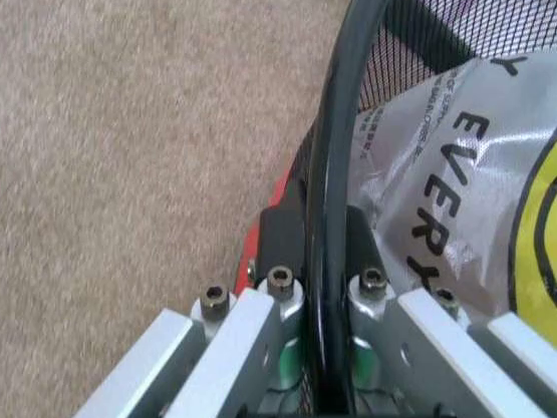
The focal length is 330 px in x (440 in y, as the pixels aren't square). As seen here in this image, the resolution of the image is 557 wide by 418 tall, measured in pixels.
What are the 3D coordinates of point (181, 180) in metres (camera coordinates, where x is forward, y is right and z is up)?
(0.333, -0.099, 0.022)

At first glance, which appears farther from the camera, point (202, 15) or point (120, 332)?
point (202, 15)

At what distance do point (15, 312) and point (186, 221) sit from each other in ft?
0.49

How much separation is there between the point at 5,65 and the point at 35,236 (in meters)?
0.13

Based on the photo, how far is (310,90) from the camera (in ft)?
1.29

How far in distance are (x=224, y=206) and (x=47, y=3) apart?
0.23 metres

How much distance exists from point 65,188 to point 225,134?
0.515 ft

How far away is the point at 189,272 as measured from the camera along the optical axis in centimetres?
32.0

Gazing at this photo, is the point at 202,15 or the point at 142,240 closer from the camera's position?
the point at 142,240

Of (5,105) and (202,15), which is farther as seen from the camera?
(202,15)

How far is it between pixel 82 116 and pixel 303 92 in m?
0.24

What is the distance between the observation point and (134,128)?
1.074 ft

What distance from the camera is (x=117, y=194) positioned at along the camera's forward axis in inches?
12.32

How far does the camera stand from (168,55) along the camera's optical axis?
350 millimetres

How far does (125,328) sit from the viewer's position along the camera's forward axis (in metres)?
0.30

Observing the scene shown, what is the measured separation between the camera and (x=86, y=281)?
293 mm

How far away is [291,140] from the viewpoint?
37.5 cm

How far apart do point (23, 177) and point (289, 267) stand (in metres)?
0.30

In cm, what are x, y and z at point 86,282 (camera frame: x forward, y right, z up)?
(29.3, -17.2, -4.9)

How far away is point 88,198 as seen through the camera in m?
0.30

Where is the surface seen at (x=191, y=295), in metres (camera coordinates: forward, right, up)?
(0.317, -0.084, -0.063)
